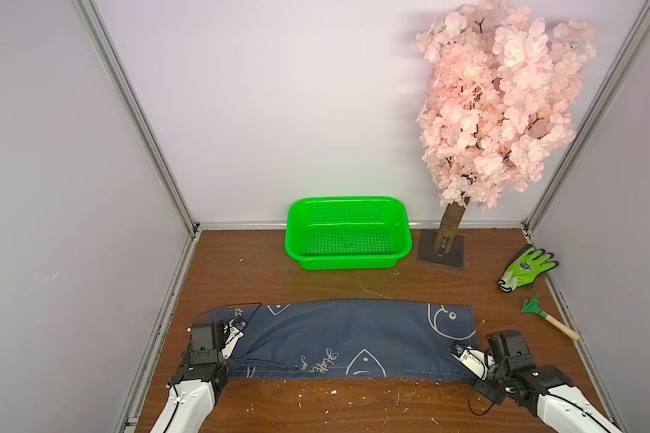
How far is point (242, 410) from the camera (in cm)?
85.8
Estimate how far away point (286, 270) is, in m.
1.110
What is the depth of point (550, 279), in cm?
113.4
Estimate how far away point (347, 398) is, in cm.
86.5
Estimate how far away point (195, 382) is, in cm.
59.4
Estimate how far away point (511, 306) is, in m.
1.019
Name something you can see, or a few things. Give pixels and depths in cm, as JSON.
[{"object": "green plastic basket", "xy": [330, 233], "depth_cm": 121.1}, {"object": "pink artificial blossom tree", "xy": [503, 86], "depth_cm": 66.1}, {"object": "green work glove", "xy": [533, 262], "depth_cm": 110.9}]
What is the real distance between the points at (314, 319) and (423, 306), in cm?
30.4
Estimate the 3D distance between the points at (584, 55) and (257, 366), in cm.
101.4
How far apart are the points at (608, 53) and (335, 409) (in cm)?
105.5
